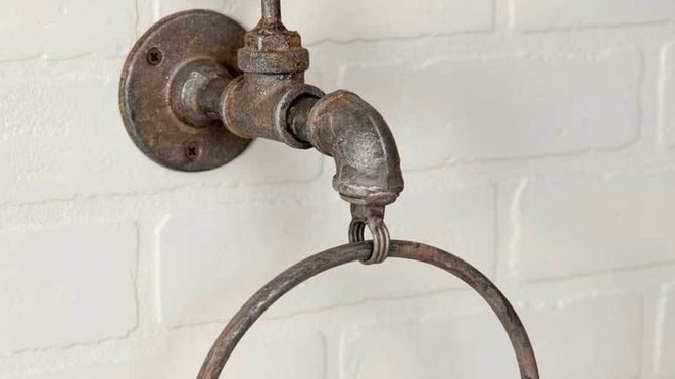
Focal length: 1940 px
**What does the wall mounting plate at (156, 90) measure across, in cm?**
7.6

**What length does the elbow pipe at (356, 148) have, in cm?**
5.4

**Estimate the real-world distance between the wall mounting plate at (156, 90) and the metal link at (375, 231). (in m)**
0.158

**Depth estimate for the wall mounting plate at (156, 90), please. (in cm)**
93.8

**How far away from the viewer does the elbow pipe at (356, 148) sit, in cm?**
82.8

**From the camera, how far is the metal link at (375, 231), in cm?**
84.1

